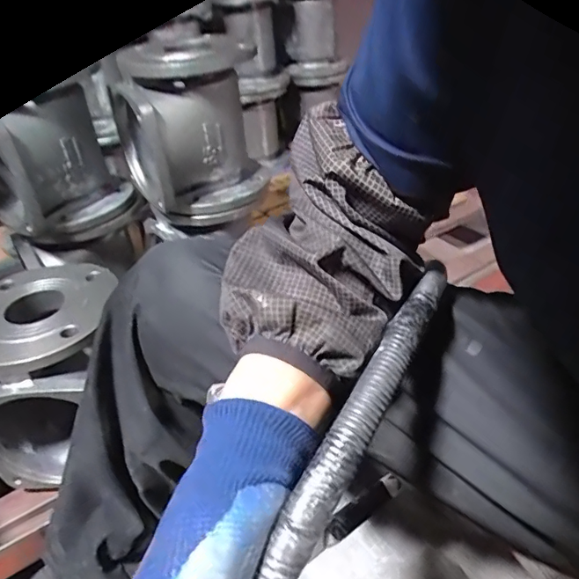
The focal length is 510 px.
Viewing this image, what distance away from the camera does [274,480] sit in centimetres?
25.4

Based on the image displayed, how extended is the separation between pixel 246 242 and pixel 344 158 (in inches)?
3.18

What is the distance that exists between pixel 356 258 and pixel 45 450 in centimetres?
48.7

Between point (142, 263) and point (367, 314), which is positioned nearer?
point (367, 314)

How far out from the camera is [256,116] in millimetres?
1153

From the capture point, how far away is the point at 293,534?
9.32 inches

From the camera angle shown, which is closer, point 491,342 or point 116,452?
point 491,342

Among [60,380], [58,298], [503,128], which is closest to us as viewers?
[503,128]

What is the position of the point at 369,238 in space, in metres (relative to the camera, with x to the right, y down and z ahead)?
(0.051, -0.033, 0.326)

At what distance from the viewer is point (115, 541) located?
18.74 inches

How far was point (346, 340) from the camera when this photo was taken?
0.291 m

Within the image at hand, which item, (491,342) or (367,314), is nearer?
(367,314)

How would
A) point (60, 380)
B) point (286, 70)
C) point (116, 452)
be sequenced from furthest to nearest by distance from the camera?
point (286, 70)
point (60, 380)
point (116, 452)

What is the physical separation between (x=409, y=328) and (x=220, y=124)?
0.481 meters

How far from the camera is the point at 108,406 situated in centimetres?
42.4

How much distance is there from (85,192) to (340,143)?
50.0cm

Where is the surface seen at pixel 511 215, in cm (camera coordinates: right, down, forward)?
(11.5, -3.8, 26.4)

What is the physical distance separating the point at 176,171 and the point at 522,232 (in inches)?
19.64

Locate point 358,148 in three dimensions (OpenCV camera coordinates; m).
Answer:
(0.042, -0.086, 0.311)

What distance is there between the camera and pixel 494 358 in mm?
345

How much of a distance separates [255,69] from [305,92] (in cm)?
20.5

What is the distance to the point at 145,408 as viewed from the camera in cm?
38.7

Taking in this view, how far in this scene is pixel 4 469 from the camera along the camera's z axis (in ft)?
1.869
